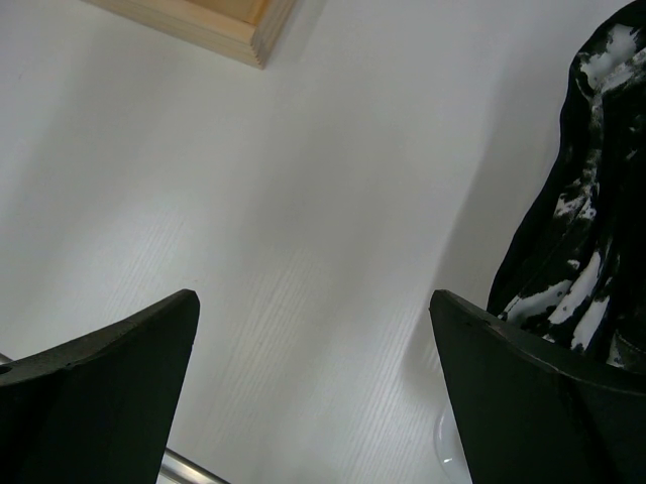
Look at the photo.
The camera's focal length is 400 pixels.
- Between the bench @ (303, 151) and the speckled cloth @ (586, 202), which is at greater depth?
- the bench
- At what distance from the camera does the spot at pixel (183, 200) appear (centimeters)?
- 40.6 centimeters
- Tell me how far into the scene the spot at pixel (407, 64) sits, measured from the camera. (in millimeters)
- 401 millimeters
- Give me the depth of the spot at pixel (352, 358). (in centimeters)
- 37.4 centimeters
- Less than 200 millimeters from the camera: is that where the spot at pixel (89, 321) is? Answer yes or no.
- no
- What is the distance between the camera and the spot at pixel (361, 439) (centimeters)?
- 36.5 centimeters
